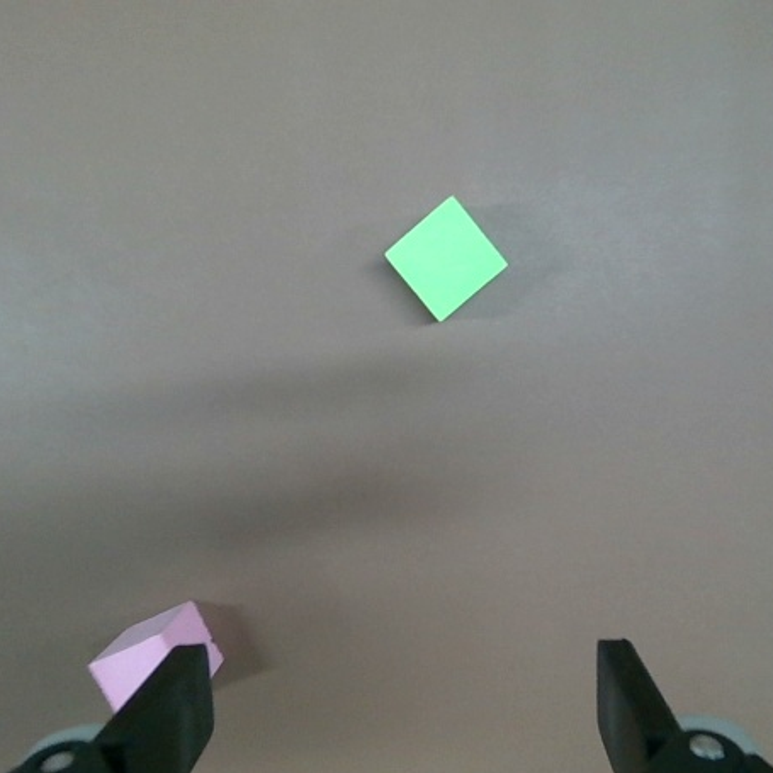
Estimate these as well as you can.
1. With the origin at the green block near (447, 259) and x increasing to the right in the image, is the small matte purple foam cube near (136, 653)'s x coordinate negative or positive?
negative
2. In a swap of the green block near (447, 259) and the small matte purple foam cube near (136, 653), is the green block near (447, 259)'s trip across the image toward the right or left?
left
